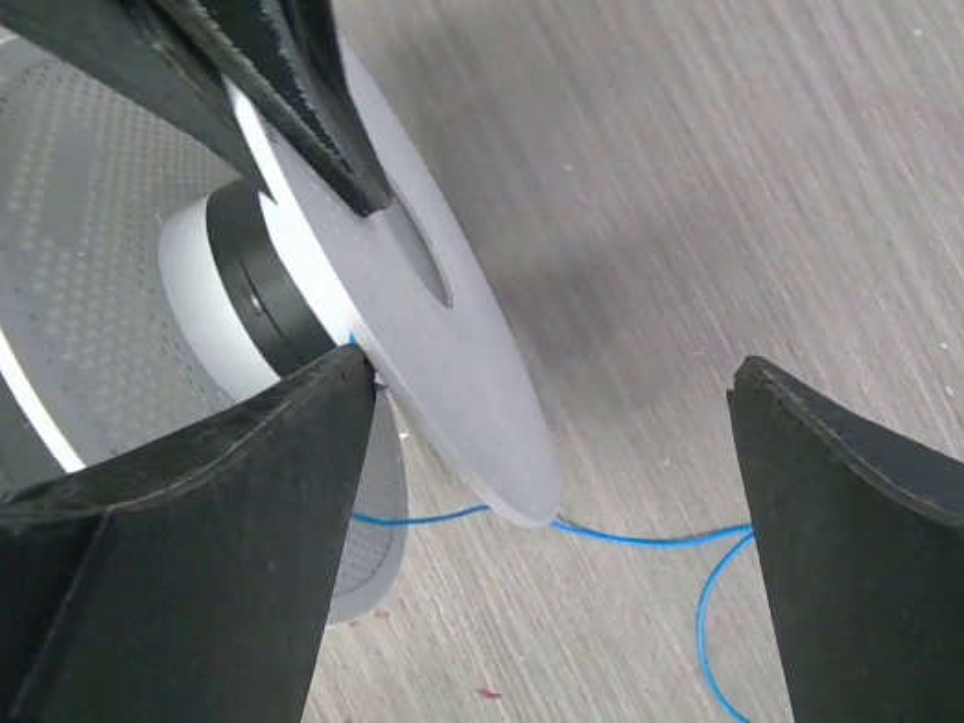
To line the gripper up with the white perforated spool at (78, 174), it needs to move 12.1 centimeters left.
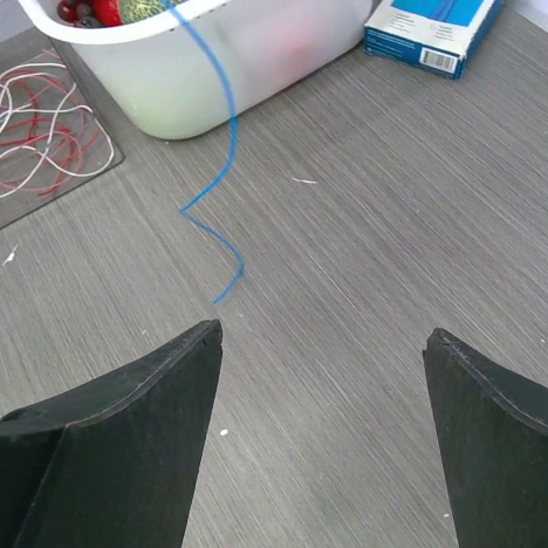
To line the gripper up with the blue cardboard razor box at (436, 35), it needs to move 11.1 centimeters right.
